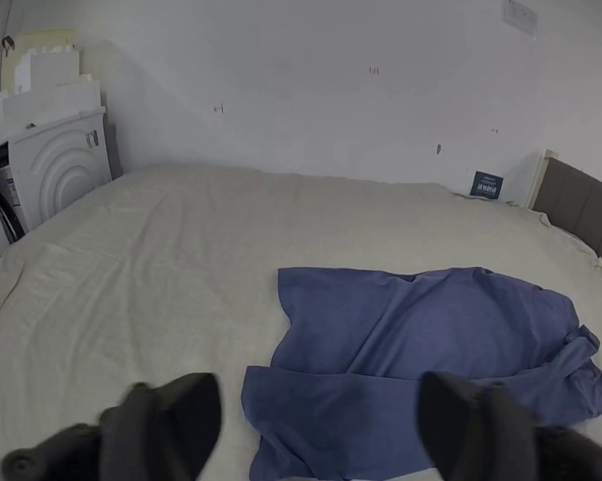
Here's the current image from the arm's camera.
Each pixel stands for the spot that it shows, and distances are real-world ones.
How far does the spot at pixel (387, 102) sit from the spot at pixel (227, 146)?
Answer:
around 71.8 cm
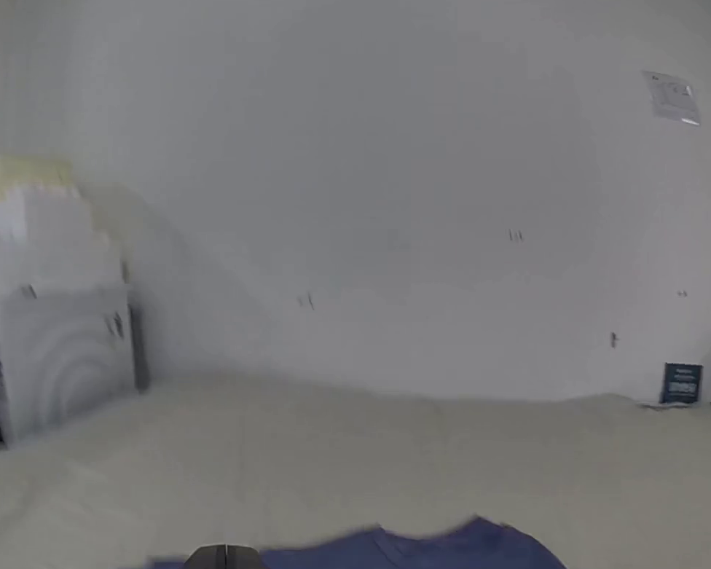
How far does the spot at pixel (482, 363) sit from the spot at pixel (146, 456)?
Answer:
around 96.6 cm
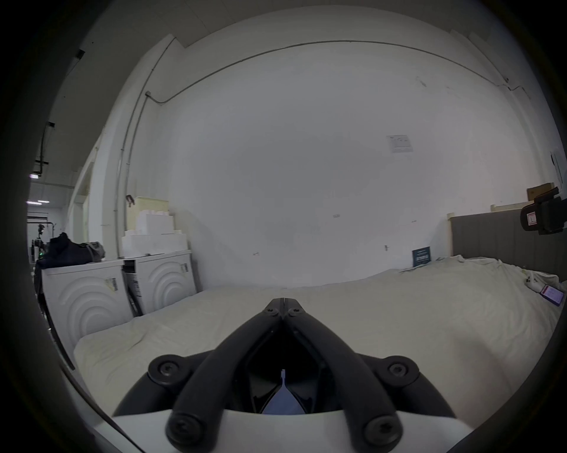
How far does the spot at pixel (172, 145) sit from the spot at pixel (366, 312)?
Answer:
around 236.1 cm
